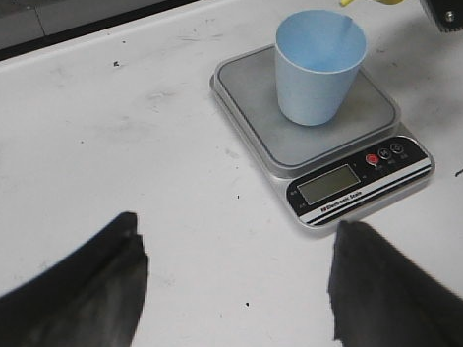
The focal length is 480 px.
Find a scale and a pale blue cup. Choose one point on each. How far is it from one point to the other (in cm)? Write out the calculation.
Scale: pixel (348, 166), depth: about 43.6 cm
Pale blue cup: pixel (319, 43), depth: about 43.0 cm
Gap in the image plane: about 11.3 cm
Depth gap = 43.6 - 43.0 = 0.6 cm
Distance = sqrt(gap in the image plane^2 + depth gap^2) = sqrt(11.3^2 + 0.6^2) = 11.3 cm
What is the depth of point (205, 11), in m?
0.596
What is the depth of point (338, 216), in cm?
40.9
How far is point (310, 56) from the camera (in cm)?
44.2
